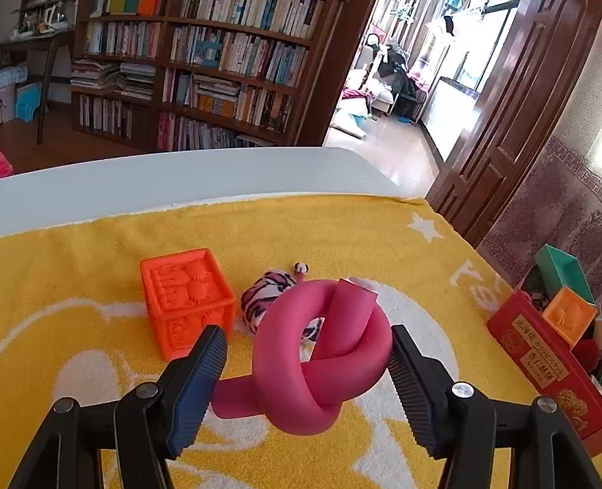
**Question:** Which lies at the greater depth: pixel (187, 6) or pixel (112, 210)?
**Answer:** pixel (187, 6)

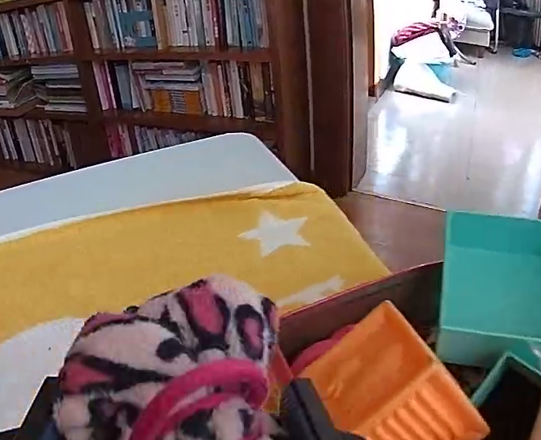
**Question:** Which lies at the greater depth: pixel (236, 111) or pixel (492, 72)?
**Answer:** pixel (492, 72)

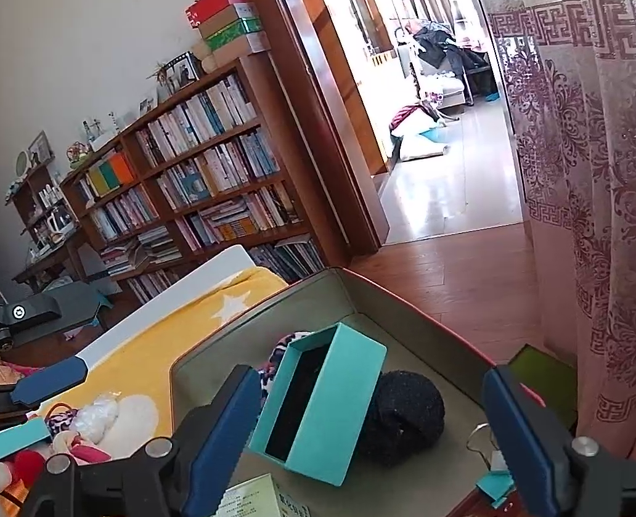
**Question:** Which lies at the greater depth: pixel (384, 457) or pixel (111, 77)?
**Answer:** pixel (111, 77)

